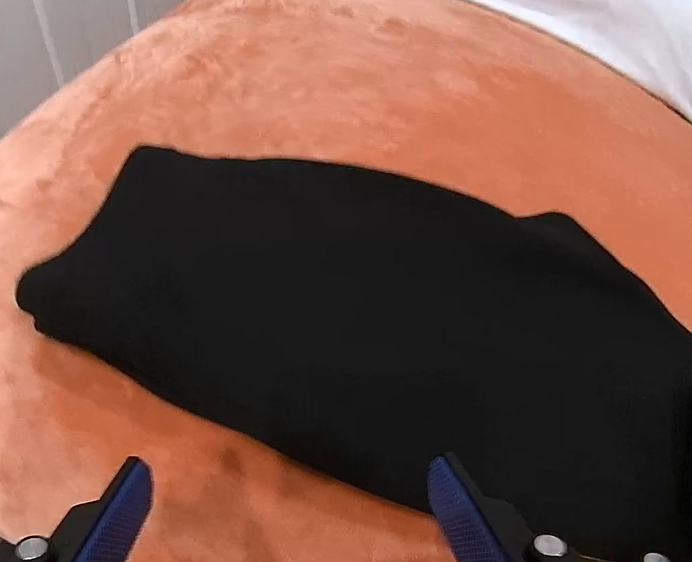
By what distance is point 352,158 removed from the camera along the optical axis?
0.332 m

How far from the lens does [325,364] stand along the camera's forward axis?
0.671 ft

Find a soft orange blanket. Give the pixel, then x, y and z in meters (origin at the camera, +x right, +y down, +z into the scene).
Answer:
[290, 103], at (-0.047, -0.170, 0.369)

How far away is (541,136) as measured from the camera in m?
0.427

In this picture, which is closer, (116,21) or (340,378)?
(340,378)

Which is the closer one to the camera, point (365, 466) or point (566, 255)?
point (365, 466)

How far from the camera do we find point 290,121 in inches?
13.83

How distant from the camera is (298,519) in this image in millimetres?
168

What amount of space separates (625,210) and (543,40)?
583mm

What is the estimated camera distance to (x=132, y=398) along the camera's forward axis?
184 millimetres

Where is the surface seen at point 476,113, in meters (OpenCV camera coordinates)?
(0.146, -0.188, 0.421)

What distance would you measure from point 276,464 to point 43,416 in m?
0.128

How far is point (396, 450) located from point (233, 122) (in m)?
0.293

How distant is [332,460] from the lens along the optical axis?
181mm

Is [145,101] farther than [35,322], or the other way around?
[145,101]

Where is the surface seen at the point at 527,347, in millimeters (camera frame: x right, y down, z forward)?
(112, 37, 237)

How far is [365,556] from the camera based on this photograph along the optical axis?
0.533ft

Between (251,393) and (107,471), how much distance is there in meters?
0.083
